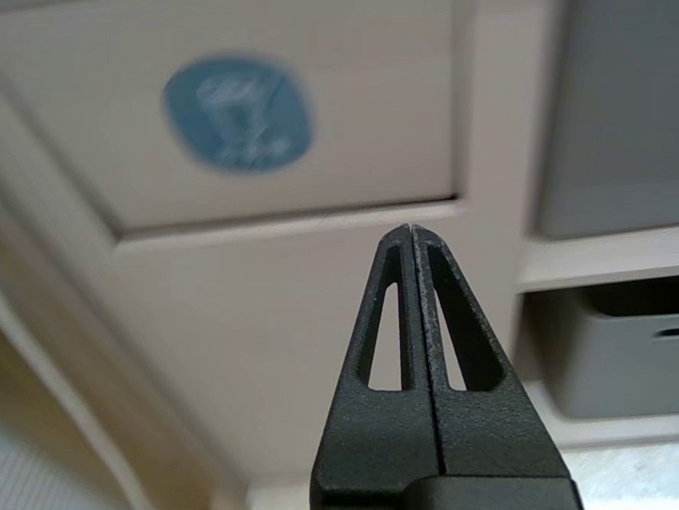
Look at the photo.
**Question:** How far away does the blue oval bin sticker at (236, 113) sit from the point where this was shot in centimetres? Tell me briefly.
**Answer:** 35 centimeters from the camera.

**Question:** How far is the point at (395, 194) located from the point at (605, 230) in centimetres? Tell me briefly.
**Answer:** approx 25 centimeters

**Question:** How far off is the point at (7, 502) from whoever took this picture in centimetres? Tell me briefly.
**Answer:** Somewhere near 49 centimeters.

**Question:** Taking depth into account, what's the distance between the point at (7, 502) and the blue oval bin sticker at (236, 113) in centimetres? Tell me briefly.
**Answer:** Straight line: 44 centimeters.

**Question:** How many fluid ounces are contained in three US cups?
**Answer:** Three US cups contain 24 US fluid ounces.

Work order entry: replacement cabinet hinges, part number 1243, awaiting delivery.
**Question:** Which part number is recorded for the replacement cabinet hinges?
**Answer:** The recorded part number is 1243.

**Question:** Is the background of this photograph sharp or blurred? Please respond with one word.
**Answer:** Blurred

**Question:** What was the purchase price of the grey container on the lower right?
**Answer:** The price of the container cannot be determined from the photograph.

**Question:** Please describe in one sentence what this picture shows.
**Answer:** The picture shows a closed black gripper in front of a pale panelled cabinet front bearing a rounded blue sticker, with grey containers on shelving to the right.

